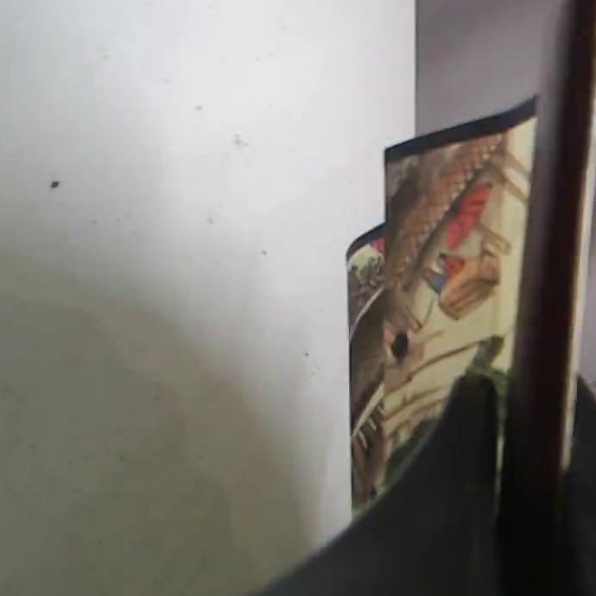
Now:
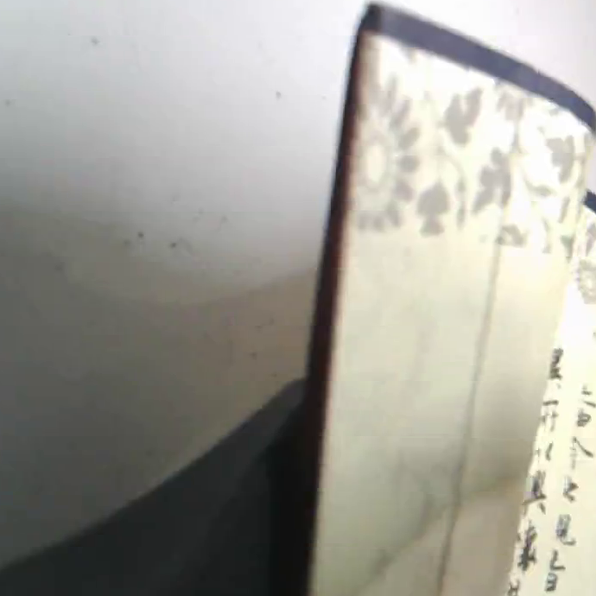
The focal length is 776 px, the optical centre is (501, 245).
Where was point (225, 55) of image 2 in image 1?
out of view
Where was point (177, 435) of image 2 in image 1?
out of view
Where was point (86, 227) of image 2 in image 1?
out of view
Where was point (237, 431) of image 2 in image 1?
on the gripper
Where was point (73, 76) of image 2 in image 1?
out of view
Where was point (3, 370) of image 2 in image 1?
out of view
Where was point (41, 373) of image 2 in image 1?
out of view
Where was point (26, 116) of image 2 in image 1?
out of view
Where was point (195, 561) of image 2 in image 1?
on the gripper
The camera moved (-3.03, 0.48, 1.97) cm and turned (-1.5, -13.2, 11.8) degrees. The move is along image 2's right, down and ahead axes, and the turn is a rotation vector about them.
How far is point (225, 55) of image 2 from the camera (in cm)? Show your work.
In image 1: out of view, so can't triangulate
Depth by eye ≈ 13.4 cm
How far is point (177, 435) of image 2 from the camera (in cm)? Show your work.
In image 1: out of view, so can't triangulate
Depth by eye ≈ 12.3 cm
